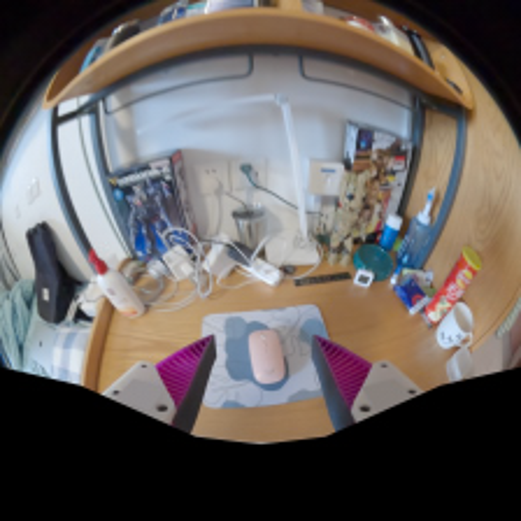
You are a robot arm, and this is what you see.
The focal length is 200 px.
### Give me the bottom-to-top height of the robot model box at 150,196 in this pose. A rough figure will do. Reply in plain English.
The robot model box at 150,196 rises 30 centimetres from the table.

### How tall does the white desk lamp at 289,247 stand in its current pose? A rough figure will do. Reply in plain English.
The white desk lamp at 289,247 rises 40 centimetres from the table.

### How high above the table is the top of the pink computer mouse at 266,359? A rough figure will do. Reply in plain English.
The top of the pink computer mouse at 266,359 is 4 centimetres above the table.

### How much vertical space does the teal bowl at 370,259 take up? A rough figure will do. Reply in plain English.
In this pose, the height of the teal bowl at 370,259 is 3 centimetres.

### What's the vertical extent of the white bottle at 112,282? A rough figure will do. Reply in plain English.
The white bottle at 112,282 stands 16 centimetres high.

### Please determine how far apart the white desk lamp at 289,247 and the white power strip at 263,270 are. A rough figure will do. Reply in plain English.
The straight-line distance between the white desk lamp at 289,247 and the white power strip at 263,270 is 13 centimetres.

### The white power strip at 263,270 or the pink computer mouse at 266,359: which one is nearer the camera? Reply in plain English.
Of the white power strip at 263,270 and the pink computer mouse at 266,359, the lower depth value goes to the pink computer mouse.

